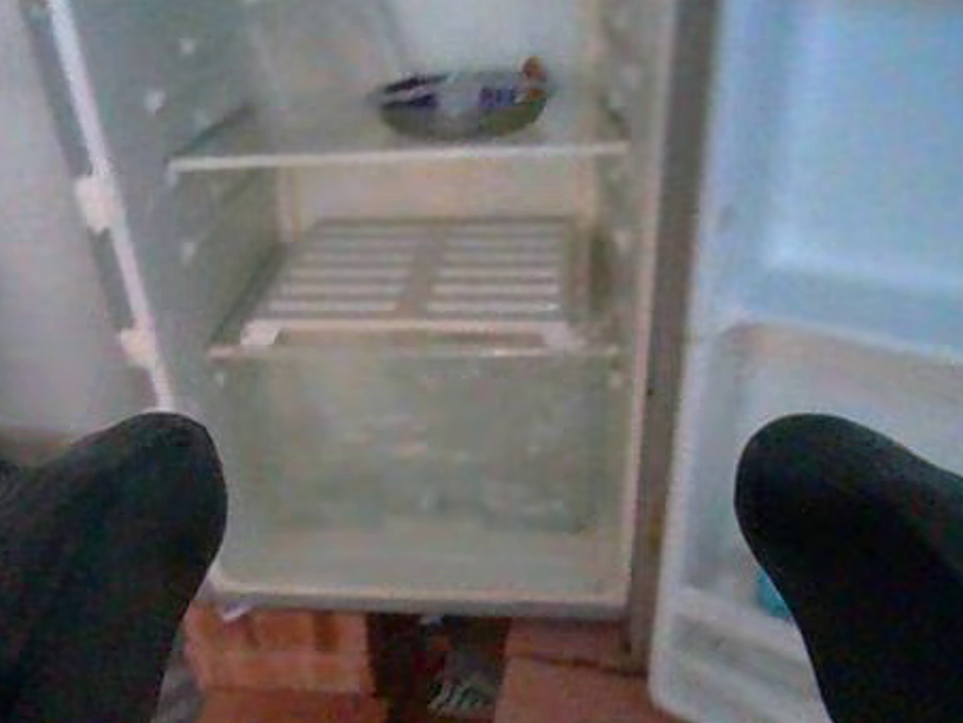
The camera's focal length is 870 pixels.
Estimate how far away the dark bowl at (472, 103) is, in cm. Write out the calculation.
Physical size: about 13.9 cm
Opposite edges: (382, 116), (550, 92)
Apparent size = sqrt((550 - 382)^2 + (116 - 92)^2) = 170 px
Distance = focal length * physical size / apparent size = 870 * 13.9 / 170 = 71.1 cm
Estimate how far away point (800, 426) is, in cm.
9.7
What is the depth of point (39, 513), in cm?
7.3
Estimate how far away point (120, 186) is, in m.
0.63
